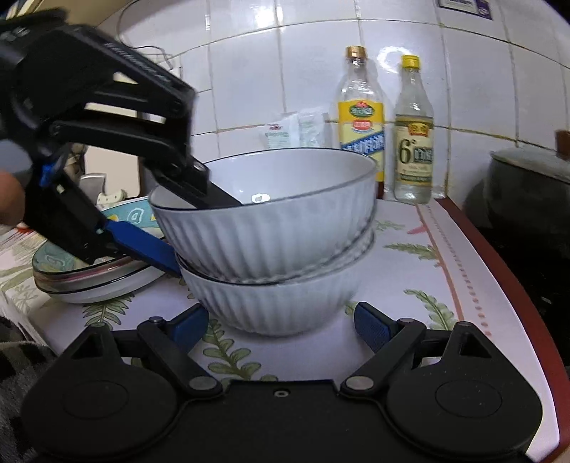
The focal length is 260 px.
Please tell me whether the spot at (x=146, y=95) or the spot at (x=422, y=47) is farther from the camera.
the spot at (x=422, y=47)

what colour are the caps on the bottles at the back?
yellow or gold

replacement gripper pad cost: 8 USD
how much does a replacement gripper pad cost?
A replacement gripper pad costs 8 USD.

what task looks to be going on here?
The gripper seems to be stacking or unstacking white fluted bowls.

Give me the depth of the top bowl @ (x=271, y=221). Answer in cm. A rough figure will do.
approximately 9 cm

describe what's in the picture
A black gripper is at a stack of white fluted bowls on a leaf-patterned surface, with bottles, a dark lidded pot and a white tiled wall behind.

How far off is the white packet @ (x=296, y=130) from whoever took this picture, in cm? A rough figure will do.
approximately 44 cm

